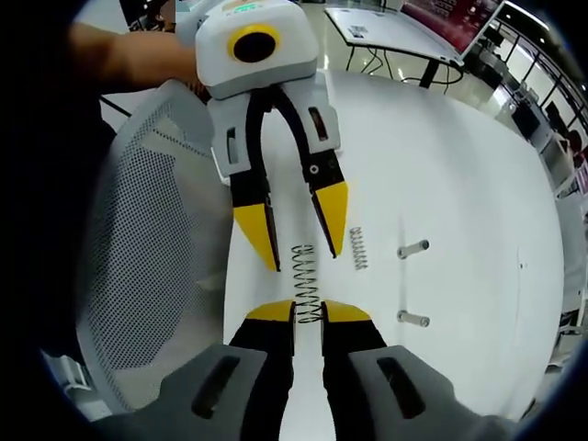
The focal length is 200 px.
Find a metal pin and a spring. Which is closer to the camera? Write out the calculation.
Metal pin: pixel (405, 316), depth ≈ 19.2 cm
Spring: pixel (360, 257), depth ≈ 23.3 cm
Compare the depths: 19.2 < 23.3
Closer to the camera: metal pin
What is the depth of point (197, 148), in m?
0.25
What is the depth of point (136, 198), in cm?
16.0
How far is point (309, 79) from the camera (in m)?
0.11
